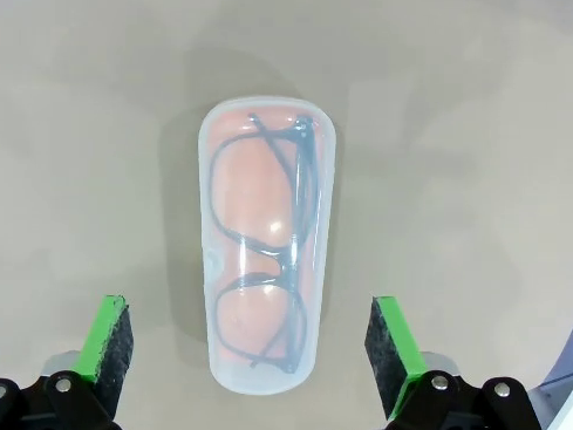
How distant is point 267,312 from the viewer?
0.24 metres

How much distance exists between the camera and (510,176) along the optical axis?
23.8 cm

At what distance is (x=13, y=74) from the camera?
0.17m

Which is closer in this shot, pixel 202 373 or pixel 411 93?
pixel 411 93

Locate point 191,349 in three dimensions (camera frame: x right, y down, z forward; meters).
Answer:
(-0.057, 0.082, 0.246)

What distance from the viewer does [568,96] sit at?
0.736 feet

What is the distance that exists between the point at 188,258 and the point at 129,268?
3.3 centimetres

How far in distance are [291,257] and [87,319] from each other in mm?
125

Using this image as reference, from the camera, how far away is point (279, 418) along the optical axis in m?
0.28

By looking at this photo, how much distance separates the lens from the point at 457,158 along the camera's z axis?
0.740ft

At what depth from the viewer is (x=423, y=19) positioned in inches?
7.54

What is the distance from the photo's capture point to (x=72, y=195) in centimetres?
19.6

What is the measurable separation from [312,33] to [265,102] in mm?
40

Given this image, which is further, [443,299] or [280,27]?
[443,299]

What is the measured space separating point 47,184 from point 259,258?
4.68 inches

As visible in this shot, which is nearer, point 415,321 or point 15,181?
point 15,181

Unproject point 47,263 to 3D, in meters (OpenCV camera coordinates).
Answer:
(-0.131, 0.027, 0.208)

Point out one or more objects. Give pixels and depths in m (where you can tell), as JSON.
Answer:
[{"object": "pink glasses pack", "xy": [263, 231]}, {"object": "table", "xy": [22, 90], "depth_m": 0.171}]
